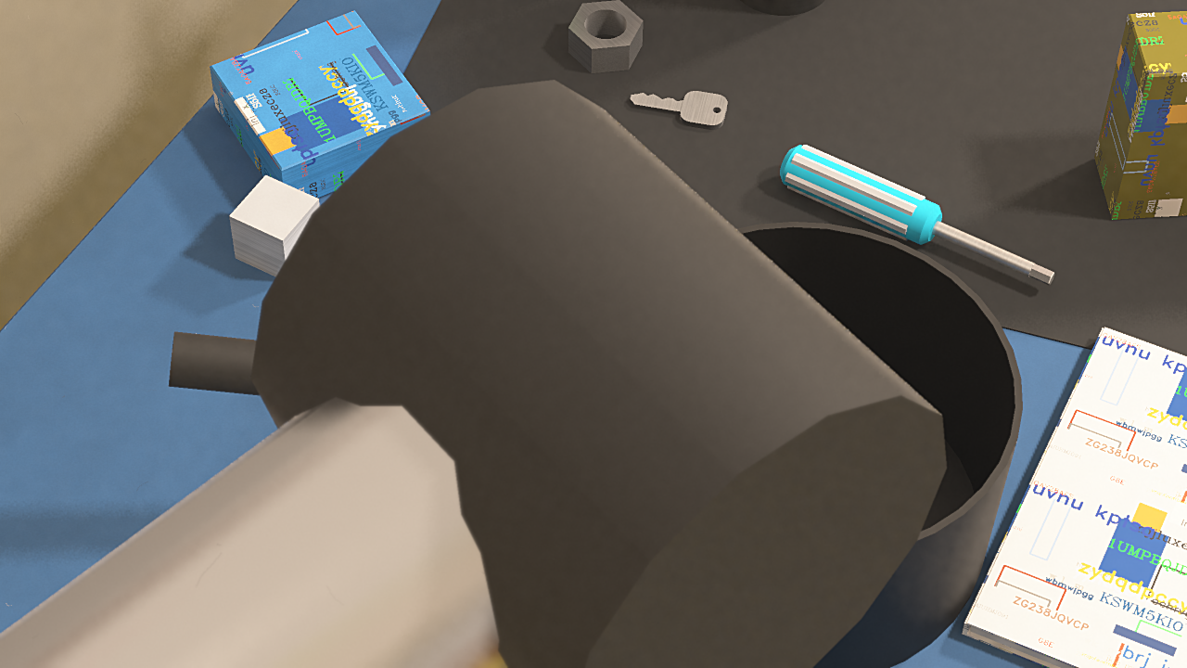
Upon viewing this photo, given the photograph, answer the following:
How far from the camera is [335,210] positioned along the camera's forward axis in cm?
57.7

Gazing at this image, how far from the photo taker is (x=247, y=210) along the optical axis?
117.1 centimetres

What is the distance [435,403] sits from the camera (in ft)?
1.823

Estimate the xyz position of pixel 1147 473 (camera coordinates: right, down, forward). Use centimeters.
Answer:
(23.7, 6.0, 110.7)

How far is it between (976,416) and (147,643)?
1.965 feet

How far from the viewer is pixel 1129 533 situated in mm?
1087

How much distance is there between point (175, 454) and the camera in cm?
112.0

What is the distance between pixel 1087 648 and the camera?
1.051 meters

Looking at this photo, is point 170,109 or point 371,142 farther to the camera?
point 170,109

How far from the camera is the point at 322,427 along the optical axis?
0.569 meters

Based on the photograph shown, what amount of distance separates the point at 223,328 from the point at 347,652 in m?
0.634

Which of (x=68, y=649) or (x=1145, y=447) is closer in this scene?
(x=68, y=649)

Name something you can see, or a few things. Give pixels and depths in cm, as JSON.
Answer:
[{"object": "box", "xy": [315, 103], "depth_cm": 121.2}, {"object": "key", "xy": [688, 109], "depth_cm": 124.8}]

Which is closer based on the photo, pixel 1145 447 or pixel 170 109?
pixel 1145 447

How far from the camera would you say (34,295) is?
1176 millimetres

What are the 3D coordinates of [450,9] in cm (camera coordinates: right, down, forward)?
(-7.2, -16.2, 129.5)

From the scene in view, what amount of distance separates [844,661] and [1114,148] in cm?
30.4

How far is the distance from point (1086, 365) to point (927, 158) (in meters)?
0.145
